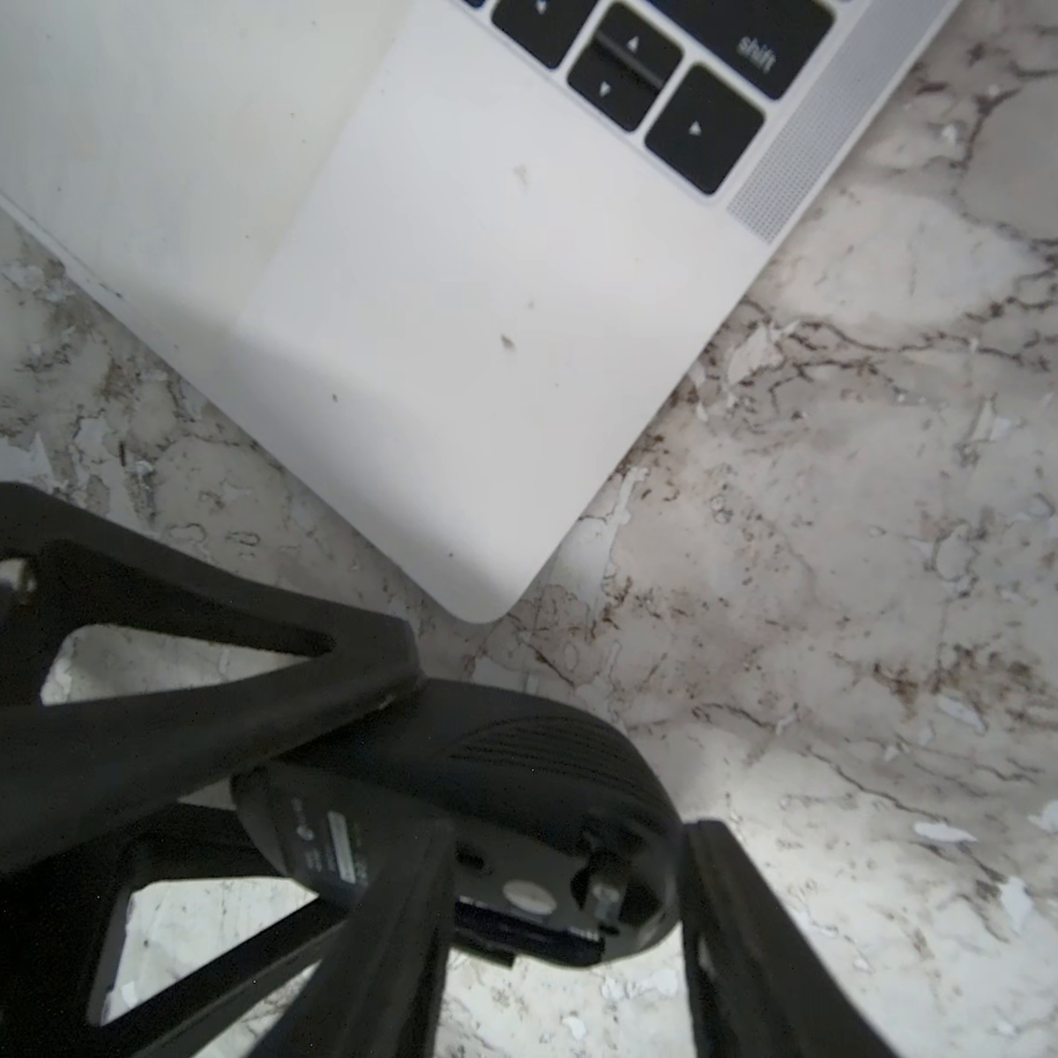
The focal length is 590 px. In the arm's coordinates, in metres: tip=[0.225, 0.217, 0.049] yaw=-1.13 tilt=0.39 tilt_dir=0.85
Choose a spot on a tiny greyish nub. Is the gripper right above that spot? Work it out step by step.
Tiny greyish nub: pixel (602, 891)
Where the gripper would land: (562, 830)
Error right in the picture ~ 0.007 m
Error up in the picture ~ -0.010 m
Picture right, in the arm's axes = (cos(yaw), sin(yaw)) = (cos(-1.13), sin(-1.13)) = (0.427, -0.904)
Picture up, in the arm's axes = (-sin(yaw), cos(yaw)) = (0.904, 0.427)
Move = error right * picture right + error up * picture up = 0.007 * (0.427, -0.904) + (-0.010) * (0.904, 0.427) = (-0.006, -0.011) m
Target = tip + move = (0.225, 0.217) + (-0.006, -0.011) = (0.219, 0.206) m
Distance to move = sqrt((-0.006)**2 + (-0.011)**2) = 0.013 m
Lined up (within 0.02 m)? 0.013 < 0.02, so yes
